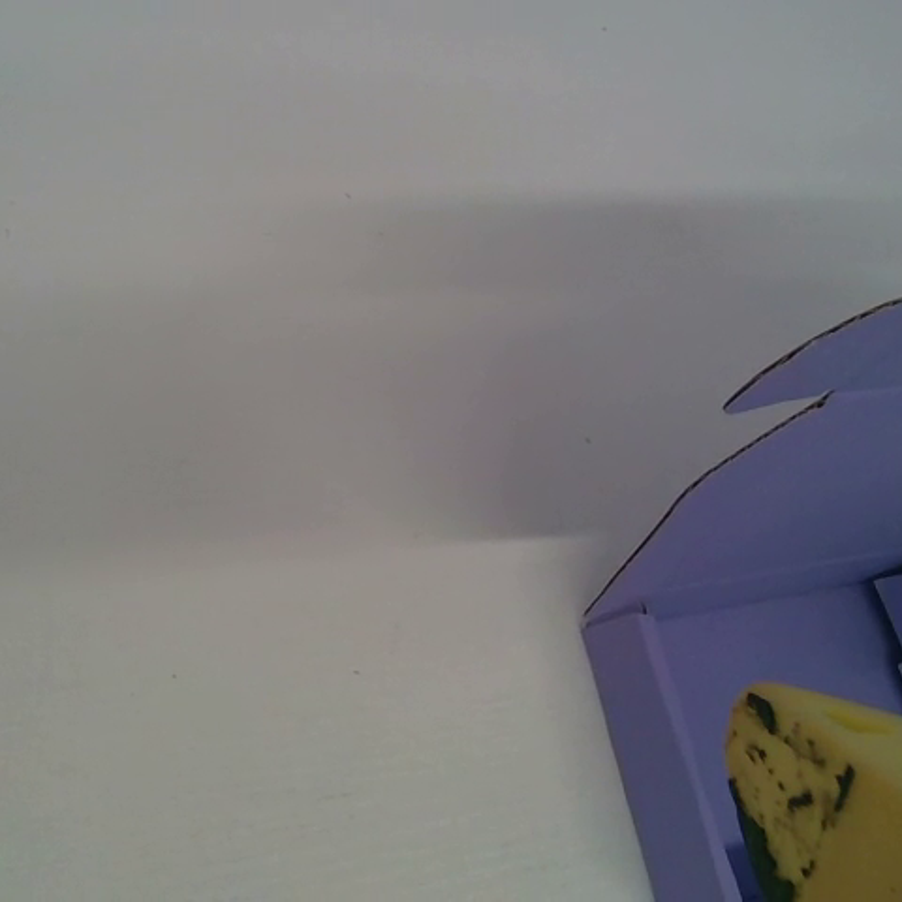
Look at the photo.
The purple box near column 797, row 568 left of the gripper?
No.

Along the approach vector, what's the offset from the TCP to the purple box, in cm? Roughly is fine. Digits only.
15

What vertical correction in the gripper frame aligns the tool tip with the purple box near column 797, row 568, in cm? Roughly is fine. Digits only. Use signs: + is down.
8

